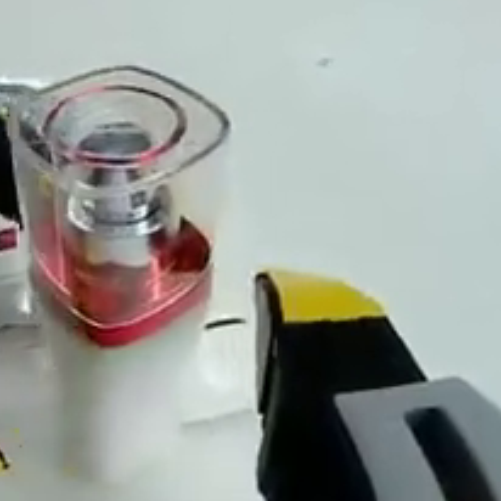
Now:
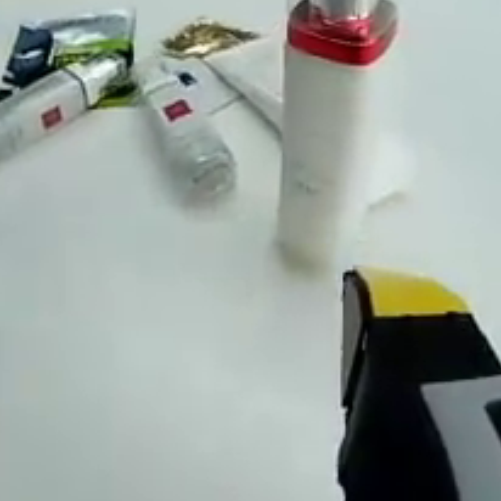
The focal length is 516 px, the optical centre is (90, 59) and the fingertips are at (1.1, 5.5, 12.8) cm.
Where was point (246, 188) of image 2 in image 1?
[48, 365]
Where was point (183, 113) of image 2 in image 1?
[10, 246]
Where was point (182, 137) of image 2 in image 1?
[9, 275]
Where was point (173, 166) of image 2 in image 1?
out of view
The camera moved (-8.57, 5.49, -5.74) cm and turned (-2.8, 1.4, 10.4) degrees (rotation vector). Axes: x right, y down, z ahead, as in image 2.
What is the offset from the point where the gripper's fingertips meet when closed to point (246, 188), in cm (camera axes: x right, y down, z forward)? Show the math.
Match in image 1: (48, 365)
Lens distortion: significant, but it mostly cancels in the depth
With the camera's turn undone = (48, 365) rotated by (2.8, -1.4, -10.4) degrees = (89, 336)
Shift in x = 89 - 246 = -157 px
Pixels from centre = 89 - 90 = -1 px
Depth = (focal length * move right - pixels from centre * move ahead) / shift = (516 * (-8.57) - (-1) * (-5.74)) / (-157) = (-4422.12 - 5.74) / (-157) = -4427.86 / (-157) = 28.2 cm
Right of the camera ~ 9.0 cm
Down from the camera ~ 7.5 cm
Offset = (right, down, depth) - fingertips = (9.0, 7.5, 28.2) - (1.1, 5.5, 12.8) = (7.9, 2.0, 15.4) cm
Between the fingers? no
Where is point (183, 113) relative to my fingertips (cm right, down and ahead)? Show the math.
Match in image 1: (10, 246)
Lens distortion: significant, but it mostly cancels in the depth
With the camera's turn undone = (10, 246) rotated by (2.8, -1.4, -10.4) degrees = (31, 231)
Shift in x = 31 - 183 = -152 px
Pixels from centre = 31 - 90 = -59 px
Depth = (focal length * move right - pixels from centre * move ahead) / shift = (516 * (-8.57) - (-59) * (-5.74)) / (-152) = (-4422.12 - 338.66) / (-152) = -4760.78 / (-152) = 31.3 cm
Right of the camera = (x - centre x) * depth / focal length = (183 - 90) * 31.3 / 516 = 5.6 cm
Down from the camera = (y - centre y) * depth / focal length = (113 - 59) * 31.3 / 516 = 3.3 cm
Offset = (right, down, depth) - fingertips = (5.6, 3.3, 31.3) - (1.1, 5.5, 12.8) = (4.5, -2.2, 18.5) cm
Between the fingers? no
